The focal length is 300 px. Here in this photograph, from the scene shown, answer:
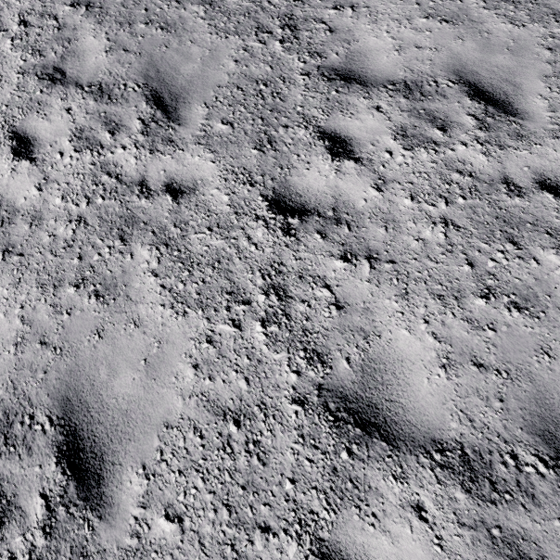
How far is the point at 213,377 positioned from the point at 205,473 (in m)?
0.76

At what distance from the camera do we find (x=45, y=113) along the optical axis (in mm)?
4052

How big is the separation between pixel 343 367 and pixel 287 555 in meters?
1.45

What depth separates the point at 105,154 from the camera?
12.4 feet

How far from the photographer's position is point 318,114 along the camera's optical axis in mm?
3787

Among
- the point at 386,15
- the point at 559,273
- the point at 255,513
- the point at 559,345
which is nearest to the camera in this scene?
the point at 255,513

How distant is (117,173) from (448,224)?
3.90m

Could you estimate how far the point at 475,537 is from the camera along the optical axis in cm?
217

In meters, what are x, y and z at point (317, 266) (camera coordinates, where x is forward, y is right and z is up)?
(3.07, 0.39, 0.14)

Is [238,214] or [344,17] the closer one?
[238,214]

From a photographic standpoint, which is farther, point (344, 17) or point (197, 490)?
point (344, 17)

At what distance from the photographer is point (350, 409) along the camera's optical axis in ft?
8.43

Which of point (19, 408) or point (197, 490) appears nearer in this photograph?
point (197, 490)

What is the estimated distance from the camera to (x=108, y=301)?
313 cm

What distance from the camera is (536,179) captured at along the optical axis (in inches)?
124

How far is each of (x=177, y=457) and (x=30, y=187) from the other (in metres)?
3.71

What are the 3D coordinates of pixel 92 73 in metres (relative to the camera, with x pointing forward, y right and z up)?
(4.19, -2.69, 2.95)

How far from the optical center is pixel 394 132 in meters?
3.56

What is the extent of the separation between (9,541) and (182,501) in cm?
147

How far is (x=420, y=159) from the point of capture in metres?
3.39

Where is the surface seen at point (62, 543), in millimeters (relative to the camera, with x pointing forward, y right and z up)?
(2436, -1762, -2135)

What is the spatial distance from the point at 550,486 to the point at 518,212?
2.41m

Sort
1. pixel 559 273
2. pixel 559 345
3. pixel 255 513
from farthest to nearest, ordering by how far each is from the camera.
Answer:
pixel 559 273 → pixel 559 345 → pixel 255 513
